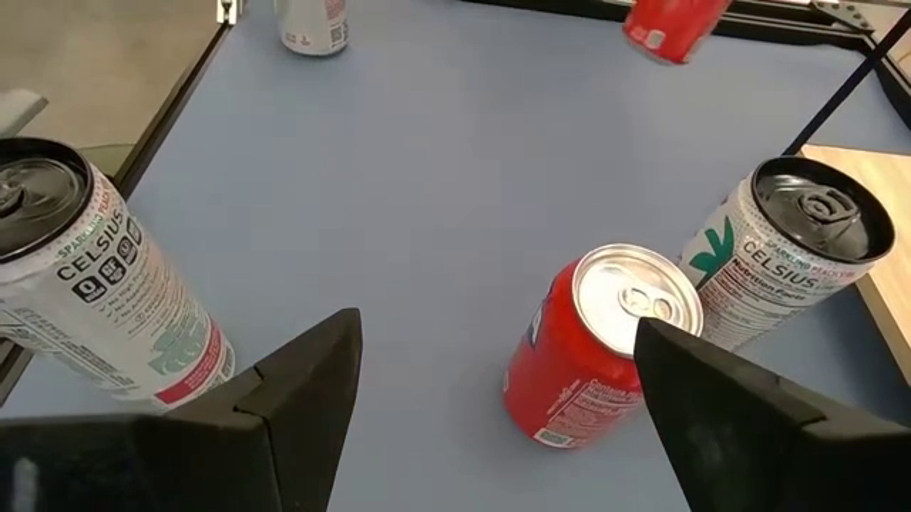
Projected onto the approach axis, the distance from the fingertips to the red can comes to 5.9 cm.
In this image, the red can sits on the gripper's right.
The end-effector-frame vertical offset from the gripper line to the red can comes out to 4.0 cm down.
